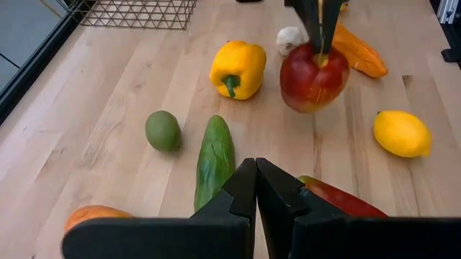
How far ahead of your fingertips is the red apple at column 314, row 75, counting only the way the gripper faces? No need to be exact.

157 millimetres

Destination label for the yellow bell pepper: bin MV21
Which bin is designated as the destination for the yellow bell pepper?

Bin MV21

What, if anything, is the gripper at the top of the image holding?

The gripper at the top of the image is holding a red apple.

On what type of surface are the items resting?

A light wooden tabletop

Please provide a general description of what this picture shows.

The picture shows assorted fruits and vegetables on a light wooden table, including a yellow bell pepper and a lemon, with a dark gripper in the foreground and another at the top holding a red apple.

